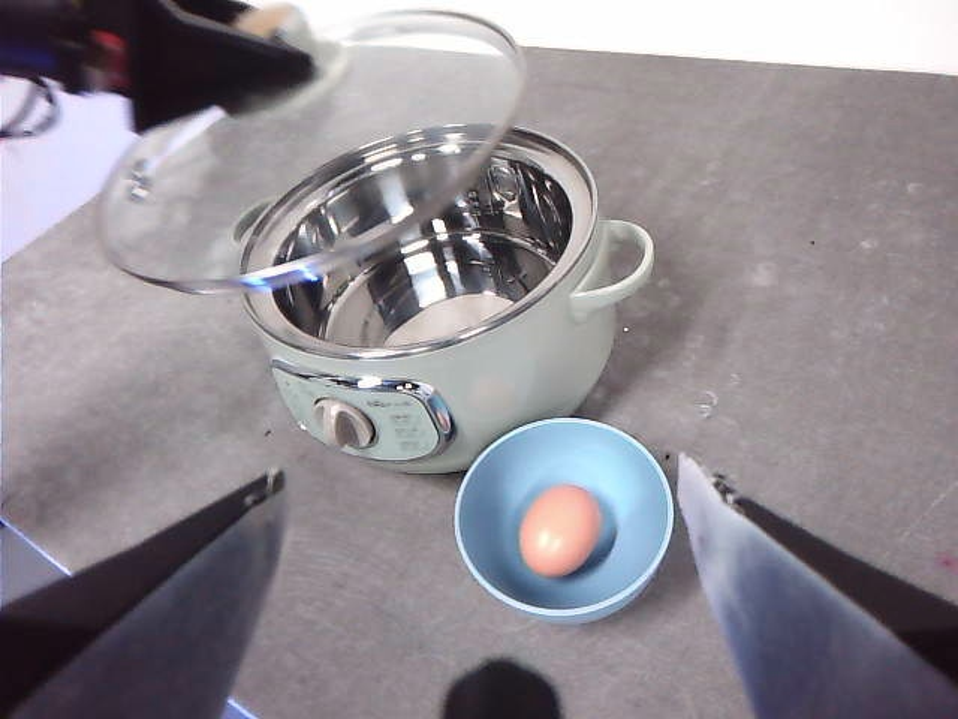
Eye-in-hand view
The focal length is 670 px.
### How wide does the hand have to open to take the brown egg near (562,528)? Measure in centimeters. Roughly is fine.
4 centimeters

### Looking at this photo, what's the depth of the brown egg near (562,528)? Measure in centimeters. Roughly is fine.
38 centimeters

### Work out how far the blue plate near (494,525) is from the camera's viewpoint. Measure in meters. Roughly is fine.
0.40 meters

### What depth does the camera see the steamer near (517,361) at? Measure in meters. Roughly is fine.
0.38 meters

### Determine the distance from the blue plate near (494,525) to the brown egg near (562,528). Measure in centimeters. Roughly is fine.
4 centimeters

